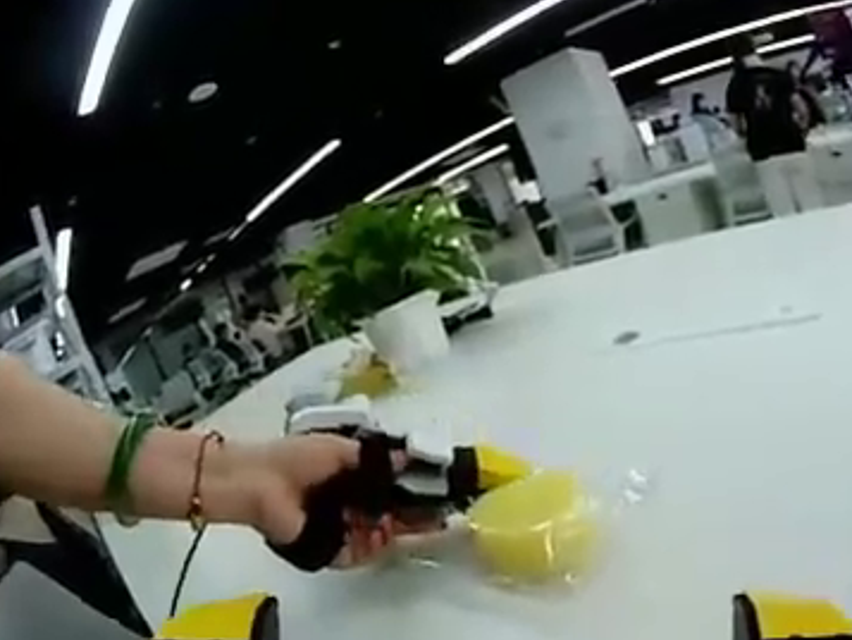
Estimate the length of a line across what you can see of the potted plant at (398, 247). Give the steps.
Real size: about 27.9 cm
Endpoints: (361, 326), (427, 190)
Apparent size = sqrt((427 - 361)^2 + (326 - 190)^2) = 151 px
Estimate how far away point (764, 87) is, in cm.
211.2
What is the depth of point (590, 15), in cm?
429.6
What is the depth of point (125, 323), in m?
4.686
